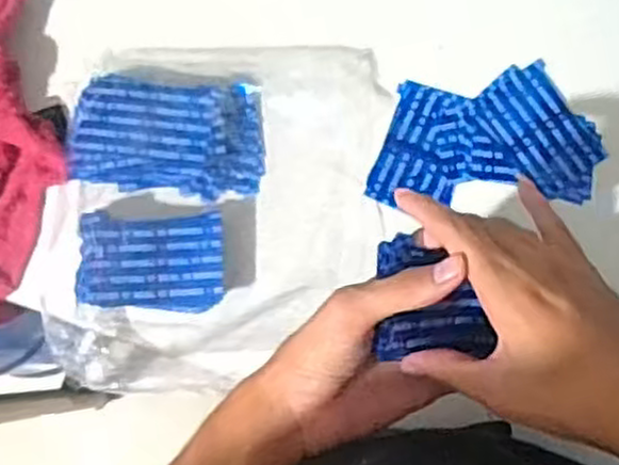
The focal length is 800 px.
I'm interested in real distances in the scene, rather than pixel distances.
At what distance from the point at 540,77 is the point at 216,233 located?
0.238 metres

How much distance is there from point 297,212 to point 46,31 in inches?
8.52

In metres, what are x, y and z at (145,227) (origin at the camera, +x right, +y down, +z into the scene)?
(-0.099, -0.004, 0.518)

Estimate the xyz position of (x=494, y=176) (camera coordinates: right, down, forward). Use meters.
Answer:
(0.124, -0.037, 0.516)

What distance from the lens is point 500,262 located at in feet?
1.134

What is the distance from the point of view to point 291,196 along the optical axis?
53.2cm

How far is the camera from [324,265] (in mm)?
516

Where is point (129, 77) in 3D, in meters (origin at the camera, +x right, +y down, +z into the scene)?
(-0.115, -0.103, 0.542)

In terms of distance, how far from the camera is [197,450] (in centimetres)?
38.9

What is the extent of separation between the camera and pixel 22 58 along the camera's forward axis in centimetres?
56.2

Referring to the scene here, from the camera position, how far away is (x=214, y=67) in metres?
0.551

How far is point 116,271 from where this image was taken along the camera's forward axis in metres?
0.516

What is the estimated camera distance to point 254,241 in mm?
534

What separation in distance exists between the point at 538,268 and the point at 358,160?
8.08 inches

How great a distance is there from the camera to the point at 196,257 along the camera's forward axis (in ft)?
1.696
